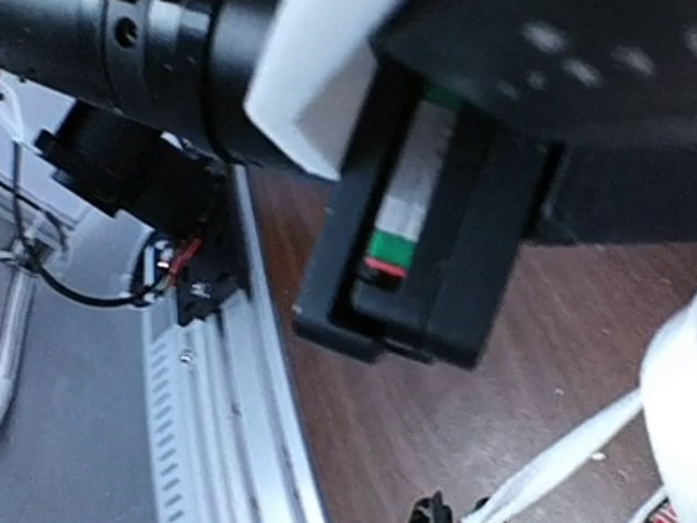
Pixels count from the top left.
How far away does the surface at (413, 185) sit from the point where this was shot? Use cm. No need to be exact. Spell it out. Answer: eight centimetres
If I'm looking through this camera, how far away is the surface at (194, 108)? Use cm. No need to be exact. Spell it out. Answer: eleven centimetres
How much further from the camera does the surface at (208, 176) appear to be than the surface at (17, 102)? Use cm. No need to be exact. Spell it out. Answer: twelve centimetres
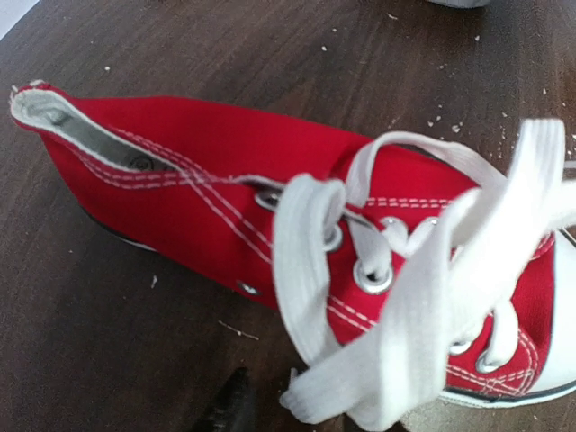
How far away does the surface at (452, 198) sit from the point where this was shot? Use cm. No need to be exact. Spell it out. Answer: ten centimetres
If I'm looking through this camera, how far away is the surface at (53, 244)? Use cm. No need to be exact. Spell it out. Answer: thirteen centimetres
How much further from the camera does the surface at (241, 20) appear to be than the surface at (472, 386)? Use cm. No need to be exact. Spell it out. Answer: ten centimetres
